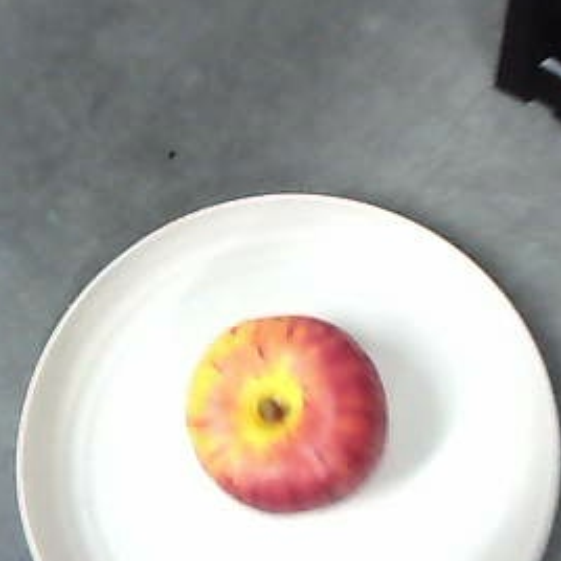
1. How much jaw opening does the apple @ (285, 398) require?
6.7 centimeters wide.
